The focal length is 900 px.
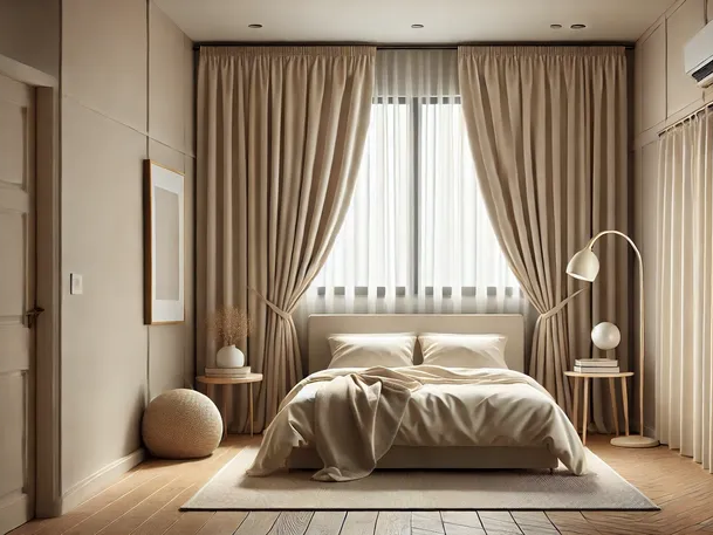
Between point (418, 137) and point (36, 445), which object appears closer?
point (36, 445)

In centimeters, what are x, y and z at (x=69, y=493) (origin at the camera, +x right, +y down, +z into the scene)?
(-146, 115, 466)

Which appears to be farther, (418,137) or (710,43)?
(418,137)

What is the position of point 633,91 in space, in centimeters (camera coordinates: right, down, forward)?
(217, -138, 699)

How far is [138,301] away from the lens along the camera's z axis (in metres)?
5.85

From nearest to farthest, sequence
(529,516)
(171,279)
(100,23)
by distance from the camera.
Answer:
(529,516) → (100,23) → (171,279)

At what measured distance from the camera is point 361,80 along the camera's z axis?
705 centimetres

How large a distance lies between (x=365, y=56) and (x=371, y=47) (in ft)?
0.28

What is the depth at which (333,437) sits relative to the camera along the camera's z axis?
5190 millimetres

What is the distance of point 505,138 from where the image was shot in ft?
22.9

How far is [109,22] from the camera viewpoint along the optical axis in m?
5.32

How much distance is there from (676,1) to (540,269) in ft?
7.10

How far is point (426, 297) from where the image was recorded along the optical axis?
7154 millimetres

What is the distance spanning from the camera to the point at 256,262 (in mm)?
7103

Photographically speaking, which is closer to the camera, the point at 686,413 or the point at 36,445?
the point at 36,445

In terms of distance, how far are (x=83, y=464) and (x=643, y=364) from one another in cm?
397

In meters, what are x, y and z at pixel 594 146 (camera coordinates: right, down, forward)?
(1.84, -0.94, 6.94)

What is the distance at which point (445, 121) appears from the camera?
7.12m

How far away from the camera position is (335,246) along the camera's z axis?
7178mm

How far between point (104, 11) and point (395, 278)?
3011 millimetres

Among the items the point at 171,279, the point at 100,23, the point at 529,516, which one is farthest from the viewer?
the point at 171,279

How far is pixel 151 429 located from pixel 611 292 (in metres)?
3.54

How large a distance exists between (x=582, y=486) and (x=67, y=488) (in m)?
2.72
